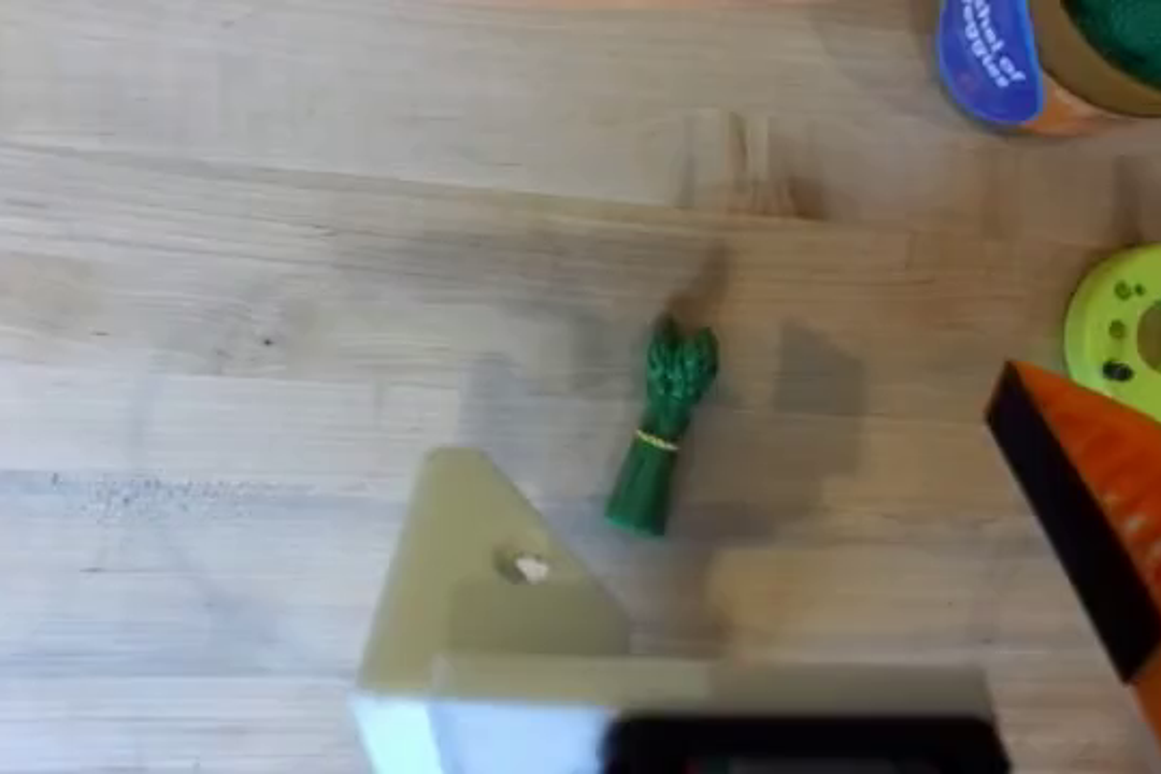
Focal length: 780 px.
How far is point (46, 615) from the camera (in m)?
0.338
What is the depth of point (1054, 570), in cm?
40.2
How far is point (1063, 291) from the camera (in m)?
0.401
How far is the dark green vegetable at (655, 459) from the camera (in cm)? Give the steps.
Actual size ≈ 9.4 cm
Endpoints: (637, 532), (688, 332)
Size in the image = sqrt((688 - 637)^2 + (532 - 332)^2) = 206 px
Distance = focal length * actual size / size in the image = 780 * 9.4 / 206 = 35.6 cm
